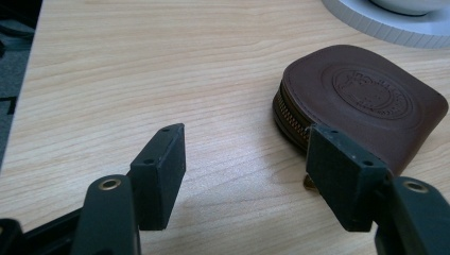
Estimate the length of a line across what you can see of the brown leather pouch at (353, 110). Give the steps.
True size ~ 8.4 cm
Edges: (286, 68), (416, 150)
Apparent size = sqrt((416 - 286)**2 + (150 - 68)**2) = 154 px
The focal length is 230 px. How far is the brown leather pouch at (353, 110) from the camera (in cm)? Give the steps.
Depth = focal length * true size / apparent size = 230 * 8.4 / 154 = 12.5 cm
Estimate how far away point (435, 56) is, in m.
0.232
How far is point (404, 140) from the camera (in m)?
0.122
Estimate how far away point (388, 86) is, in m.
0.149
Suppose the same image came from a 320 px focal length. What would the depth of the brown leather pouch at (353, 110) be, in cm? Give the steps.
Depth = focal length * true size / apparent size = 320 * 8.4 / 154 = 17.5 cm
